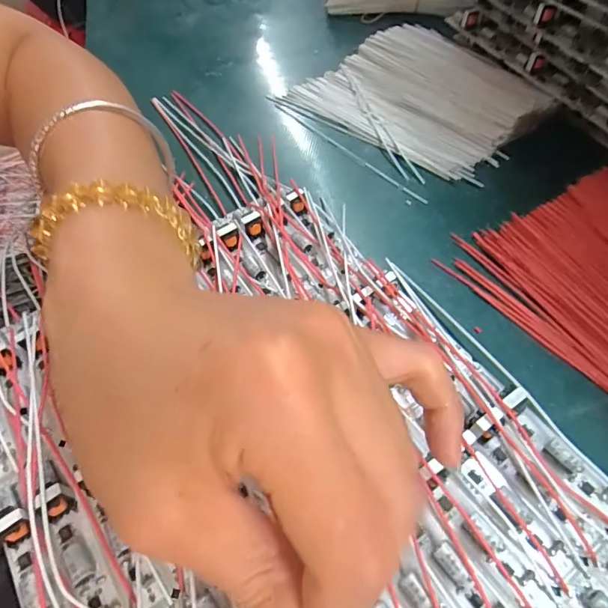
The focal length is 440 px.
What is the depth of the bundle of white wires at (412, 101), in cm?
30.3
